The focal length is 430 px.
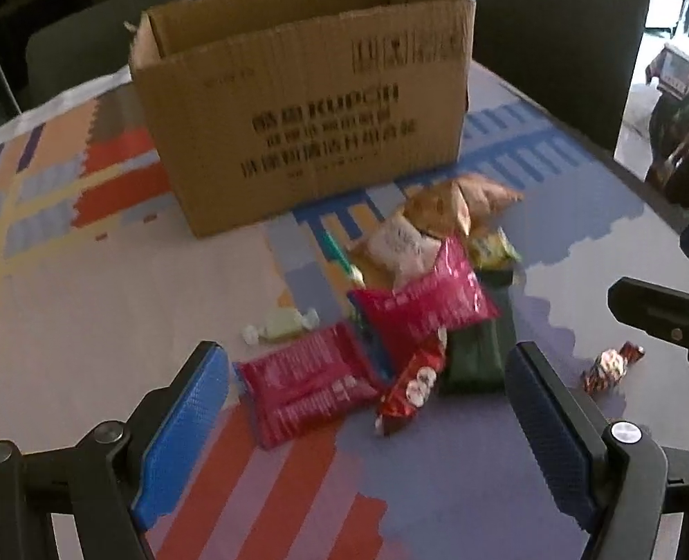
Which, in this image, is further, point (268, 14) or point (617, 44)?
point (617, 44)

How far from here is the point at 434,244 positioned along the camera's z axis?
10.47 inches

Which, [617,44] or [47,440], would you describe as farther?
[617,44]

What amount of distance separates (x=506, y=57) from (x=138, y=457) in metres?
0.891

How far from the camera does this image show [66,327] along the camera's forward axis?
11.06 inches

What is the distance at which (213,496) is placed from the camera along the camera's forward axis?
20.7 centimetres

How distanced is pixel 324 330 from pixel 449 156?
0.615 feet

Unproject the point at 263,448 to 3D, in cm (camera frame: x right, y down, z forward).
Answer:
(-4.6, 9.5, 22.3)

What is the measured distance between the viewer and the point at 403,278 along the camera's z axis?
10.34 inches

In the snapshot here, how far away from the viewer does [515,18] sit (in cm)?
67.2

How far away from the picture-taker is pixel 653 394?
0.684ft

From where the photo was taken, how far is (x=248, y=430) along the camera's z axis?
23.0 cm

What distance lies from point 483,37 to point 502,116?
1.665 ft

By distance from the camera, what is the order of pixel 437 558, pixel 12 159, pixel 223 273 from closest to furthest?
pixel 437 558
pixel 223 273
pixel 12 159

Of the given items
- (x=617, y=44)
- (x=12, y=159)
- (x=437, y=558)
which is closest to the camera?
(x=437, y=558)

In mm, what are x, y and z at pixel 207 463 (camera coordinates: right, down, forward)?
(-79, 106, 219)

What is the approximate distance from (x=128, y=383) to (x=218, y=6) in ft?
1.011

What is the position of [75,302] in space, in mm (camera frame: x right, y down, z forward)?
(-217, 24, 295)

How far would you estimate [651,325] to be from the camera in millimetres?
119

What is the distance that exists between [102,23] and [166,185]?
0.546m

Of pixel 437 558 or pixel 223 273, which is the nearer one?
pixel 437 558

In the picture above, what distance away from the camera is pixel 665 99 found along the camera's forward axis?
463 millimetres

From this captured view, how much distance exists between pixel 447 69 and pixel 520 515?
0.933ft
